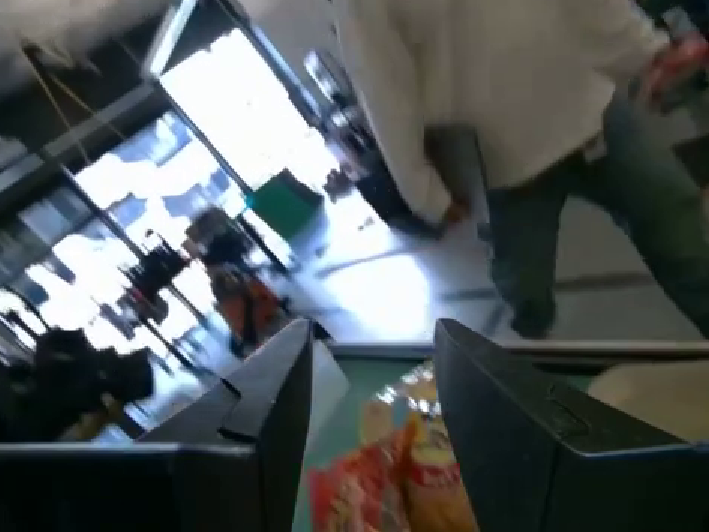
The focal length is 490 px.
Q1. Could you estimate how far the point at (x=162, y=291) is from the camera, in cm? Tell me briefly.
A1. In this image, the depth of the point at (x=162, y=291) is roughly 391.7 cm.

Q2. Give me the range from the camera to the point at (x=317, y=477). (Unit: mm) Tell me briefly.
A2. From the lens, the point at (x=317, y=477) is about 405 mm away.

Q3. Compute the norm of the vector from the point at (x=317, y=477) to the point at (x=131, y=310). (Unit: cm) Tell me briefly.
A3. Measured in 3D, the distance from the point at (x=317, y=477) to the point at (x=131, y=310) is 399.5 cm.

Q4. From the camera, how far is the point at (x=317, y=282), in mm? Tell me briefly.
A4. Relative to the camera, the point at (x=317, y=282) sits at a depth of 3777 mm.

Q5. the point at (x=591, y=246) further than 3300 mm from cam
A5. no

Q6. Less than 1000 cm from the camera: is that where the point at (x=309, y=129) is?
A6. yes

